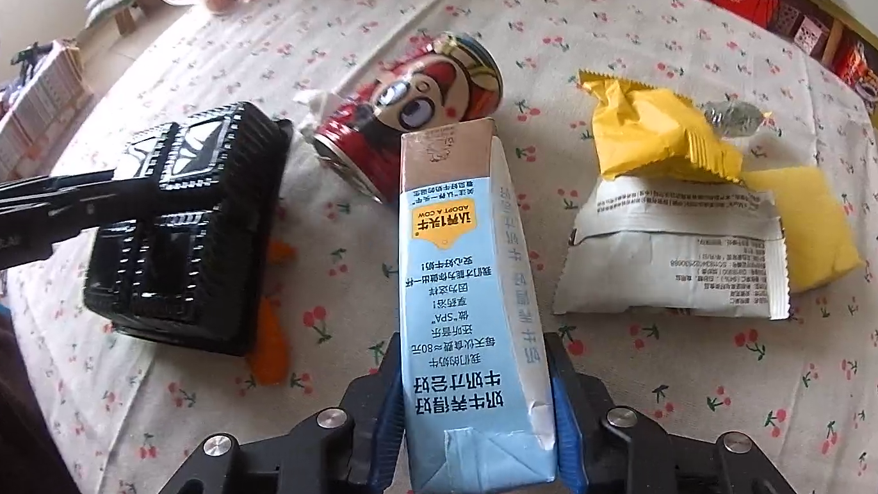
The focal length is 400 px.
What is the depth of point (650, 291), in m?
0.140
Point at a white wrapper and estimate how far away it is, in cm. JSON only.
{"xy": [674, 261], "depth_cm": 13.8}
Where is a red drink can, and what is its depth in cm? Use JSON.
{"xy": [411, 114], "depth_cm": 15.9}
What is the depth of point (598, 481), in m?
0.063
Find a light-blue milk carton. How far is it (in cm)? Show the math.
Position in the image: (462, 293)
Edges: (400, 315), (537, 302)
Size in the image = sqrt((537 - 400)^2 + (315 - 302)^2) = 138 px
Actual size ≈ 3.7 cm
Distance = focal length * actual size / size in the image = 400 * 3.7 / 138 = 10.7 cm
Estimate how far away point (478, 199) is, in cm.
11.8
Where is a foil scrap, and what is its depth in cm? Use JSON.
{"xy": [734, 117], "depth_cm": 17.9}
